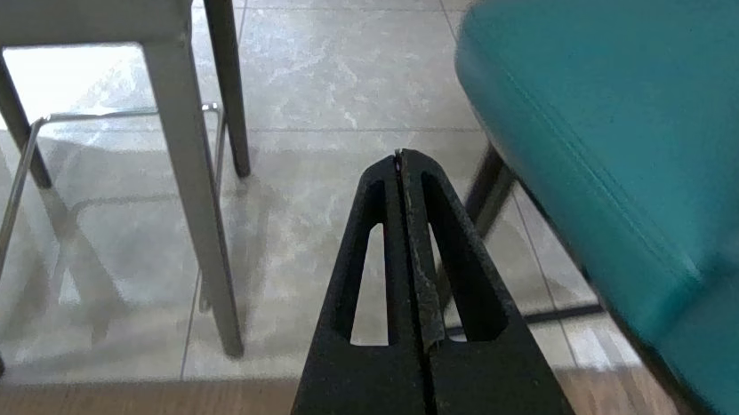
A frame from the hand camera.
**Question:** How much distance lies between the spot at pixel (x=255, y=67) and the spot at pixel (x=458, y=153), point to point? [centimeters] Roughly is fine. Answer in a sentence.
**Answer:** The 3D distance between the spot at pixel (x=255, y=67) and the spot at pixel (x=458, y=153) comes to 55 cm.

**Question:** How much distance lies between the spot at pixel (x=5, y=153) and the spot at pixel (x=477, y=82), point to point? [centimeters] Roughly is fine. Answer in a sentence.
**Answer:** The 3D distance between the spot at pixel (x=5, y=153) and the spot at pixel (x=477, y=82) comes to 108 cm.

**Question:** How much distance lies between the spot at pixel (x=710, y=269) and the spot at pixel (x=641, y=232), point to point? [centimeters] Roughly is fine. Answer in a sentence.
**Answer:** The 3D distance between the spot at pixel (x=710, y=269) and the spot at pixel (x=641, y=232) comes to 3 cm.

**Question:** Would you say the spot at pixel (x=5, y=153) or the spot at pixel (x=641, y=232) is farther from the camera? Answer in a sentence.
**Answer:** Of the two, the spot at pixel (x=5, y=153) and the spot at pixel (x=641, y=232), the farther is the spot at pixel (x=5, y=153).

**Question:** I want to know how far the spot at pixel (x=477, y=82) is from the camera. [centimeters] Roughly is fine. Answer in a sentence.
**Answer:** From the viewpoint of this photo, the spot at pixel (x=477, y=82) is 39 cm away.

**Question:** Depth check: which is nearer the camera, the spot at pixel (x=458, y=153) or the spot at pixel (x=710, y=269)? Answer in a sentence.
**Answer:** In the depth comparison of the spot at pixel (x=458, y=153) and the spot at pixel (x=710, y=269), the closer one is the spot at pixel (x=710, y=269).

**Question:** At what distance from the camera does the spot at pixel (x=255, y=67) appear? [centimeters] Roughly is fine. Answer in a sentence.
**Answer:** The spot at pixel (x=255, y=67) sits 139 cm from the camera.

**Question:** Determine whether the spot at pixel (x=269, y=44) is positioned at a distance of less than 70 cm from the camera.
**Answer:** no

